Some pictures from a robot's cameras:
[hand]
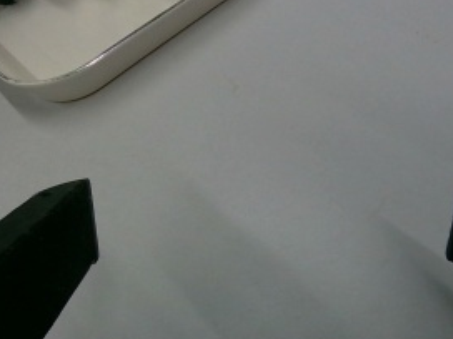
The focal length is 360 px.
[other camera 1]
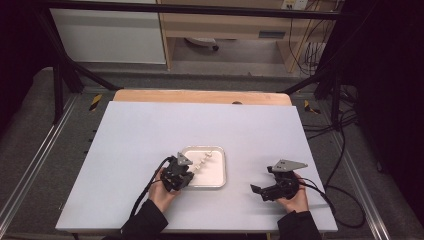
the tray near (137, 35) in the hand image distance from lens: 15.9 cm
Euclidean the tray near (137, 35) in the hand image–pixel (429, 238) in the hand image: 13.9 cm
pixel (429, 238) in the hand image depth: 10.9 cm
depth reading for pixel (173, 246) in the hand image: 12.1 cm
